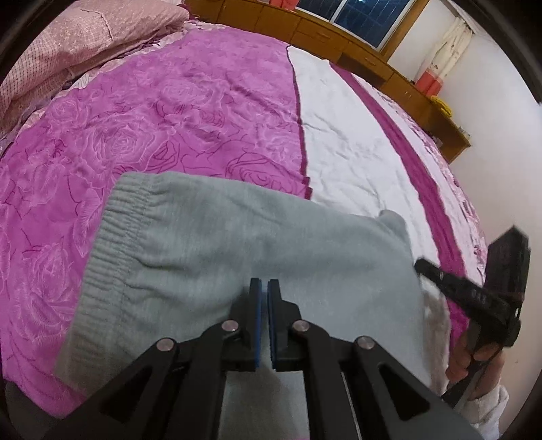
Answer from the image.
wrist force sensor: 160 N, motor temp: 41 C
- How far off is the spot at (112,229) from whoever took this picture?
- 8.8 cm
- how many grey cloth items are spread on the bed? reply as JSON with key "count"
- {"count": 1}
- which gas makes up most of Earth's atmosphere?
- Nitrogen
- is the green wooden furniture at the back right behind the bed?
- The wooden furniture behind the bed is brown, not green.
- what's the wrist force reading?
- 160 N
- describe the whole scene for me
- A grey cloth item lies spread out on a bed with a magenta, white and floral patterned cover. Black gripper parts come in from the bottom edge, and another black device is held by a hand at the right. A wooden piece of furniture and a pale wall are in the background.
